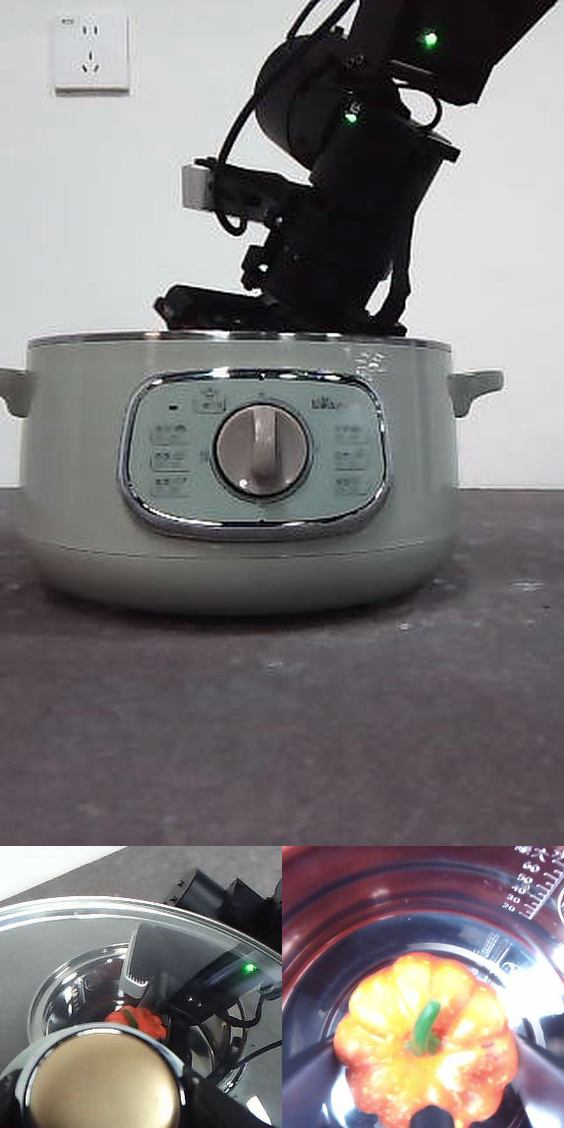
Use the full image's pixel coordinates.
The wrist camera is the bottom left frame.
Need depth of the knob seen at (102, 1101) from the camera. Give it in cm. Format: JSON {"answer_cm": 10.3}
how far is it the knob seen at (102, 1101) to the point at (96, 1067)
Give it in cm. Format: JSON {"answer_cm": 0.8}
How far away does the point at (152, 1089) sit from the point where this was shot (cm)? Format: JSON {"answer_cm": 10.6}
